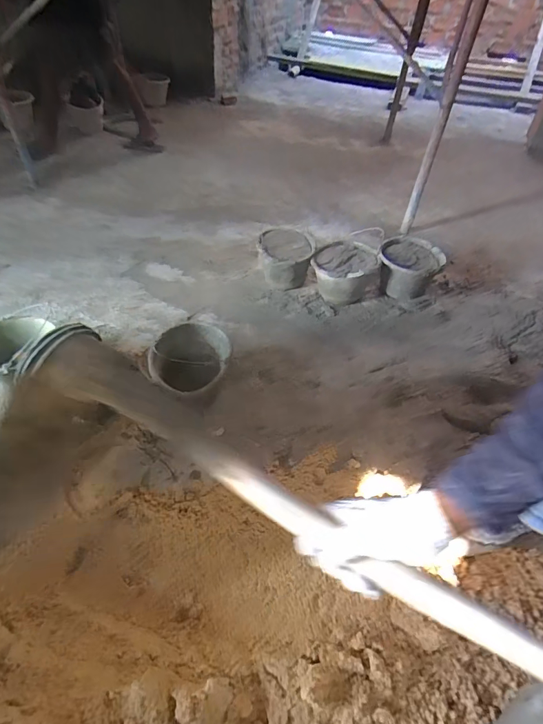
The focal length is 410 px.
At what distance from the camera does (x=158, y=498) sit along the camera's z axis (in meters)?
1.02

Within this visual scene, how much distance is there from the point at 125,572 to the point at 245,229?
1496 millimetres

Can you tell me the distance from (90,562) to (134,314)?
848 millimetres

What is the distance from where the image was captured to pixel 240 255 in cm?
180.5

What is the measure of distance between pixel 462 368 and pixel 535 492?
1060mm

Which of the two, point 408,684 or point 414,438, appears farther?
point 414,438

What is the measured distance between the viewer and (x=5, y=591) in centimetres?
81.9

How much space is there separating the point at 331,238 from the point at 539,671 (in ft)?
6.05

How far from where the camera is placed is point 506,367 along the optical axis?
4.405ft

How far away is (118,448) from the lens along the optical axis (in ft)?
3.65

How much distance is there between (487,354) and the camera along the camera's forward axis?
4.590 feet

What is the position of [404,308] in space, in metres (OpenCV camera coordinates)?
(0.510, -0.204, 1.577)

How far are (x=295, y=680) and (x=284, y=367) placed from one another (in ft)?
2.78

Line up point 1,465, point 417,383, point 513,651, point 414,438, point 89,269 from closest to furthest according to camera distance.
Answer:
point 513,651 < point 1,465 < point 414,438 < point 417,383 < point 89,269

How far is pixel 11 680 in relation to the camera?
67.5 centimetres

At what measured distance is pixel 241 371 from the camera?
4.388 ft

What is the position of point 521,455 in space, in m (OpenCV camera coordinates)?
(0.236, 0.088, 0.390)

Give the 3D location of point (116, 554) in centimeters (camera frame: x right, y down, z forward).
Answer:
(-34.8, 43.0, 92.4)

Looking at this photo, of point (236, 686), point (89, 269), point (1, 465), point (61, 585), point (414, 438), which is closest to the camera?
point (236, 686)

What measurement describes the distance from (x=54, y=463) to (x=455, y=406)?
116.4 centimetres

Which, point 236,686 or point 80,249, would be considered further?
point 80,249

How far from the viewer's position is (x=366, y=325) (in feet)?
4.95

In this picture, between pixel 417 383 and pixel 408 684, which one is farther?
pixel 417 383
